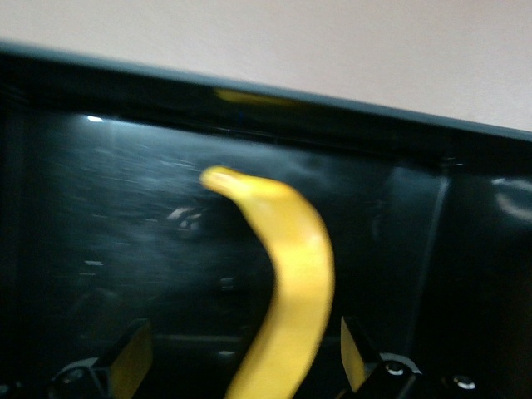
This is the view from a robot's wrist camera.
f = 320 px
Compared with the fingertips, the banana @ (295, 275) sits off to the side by 3 centimeters right.
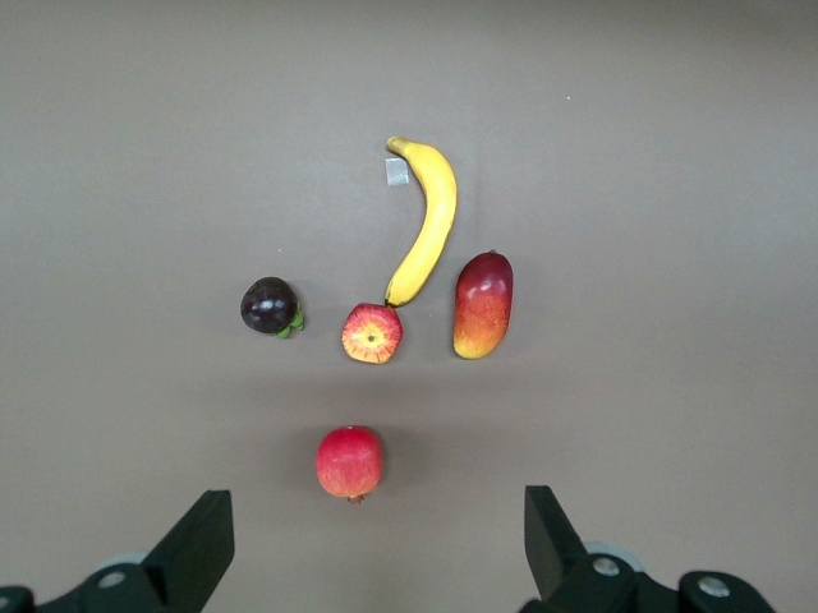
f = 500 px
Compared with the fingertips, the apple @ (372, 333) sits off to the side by 3 centimeters left.
